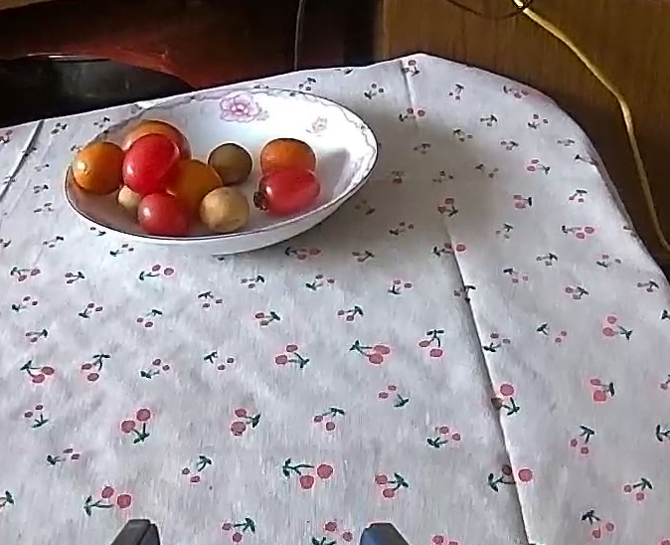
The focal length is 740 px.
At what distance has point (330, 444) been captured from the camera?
295 mm

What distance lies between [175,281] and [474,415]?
0.573 ft

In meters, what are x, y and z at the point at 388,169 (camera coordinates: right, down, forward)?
(0.034, -0.066, 0.470)

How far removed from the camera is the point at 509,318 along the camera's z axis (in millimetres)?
354

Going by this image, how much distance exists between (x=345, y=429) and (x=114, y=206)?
0.201 m

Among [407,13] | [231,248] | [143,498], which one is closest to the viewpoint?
[143,498]

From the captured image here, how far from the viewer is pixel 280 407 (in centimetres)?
31.4

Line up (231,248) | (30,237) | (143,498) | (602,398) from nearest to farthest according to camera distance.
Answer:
1. (143,498)
2. (602,398)
3. (231,248)
4. (30,237)

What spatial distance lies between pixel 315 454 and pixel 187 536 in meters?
0.061

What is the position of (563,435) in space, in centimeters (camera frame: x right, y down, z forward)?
(9.6, 6.5, 29.4)

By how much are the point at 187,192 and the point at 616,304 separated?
23.6 cm

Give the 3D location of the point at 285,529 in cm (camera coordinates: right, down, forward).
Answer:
(-1.7, 9.5, 26.3)

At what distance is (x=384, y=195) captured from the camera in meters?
0.448

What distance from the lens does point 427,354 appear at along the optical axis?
337mm

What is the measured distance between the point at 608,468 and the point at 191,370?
189 mm

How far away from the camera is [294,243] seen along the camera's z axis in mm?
411

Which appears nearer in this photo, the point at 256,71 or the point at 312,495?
the point at 312,495

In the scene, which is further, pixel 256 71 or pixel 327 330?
pixel 256 71

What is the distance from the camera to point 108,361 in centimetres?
33.8

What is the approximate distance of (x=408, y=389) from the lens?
319 mm

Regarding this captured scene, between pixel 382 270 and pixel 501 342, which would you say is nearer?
pixel 501 342

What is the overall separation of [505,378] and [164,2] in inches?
18.77

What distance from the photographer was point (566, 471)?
27.9cm
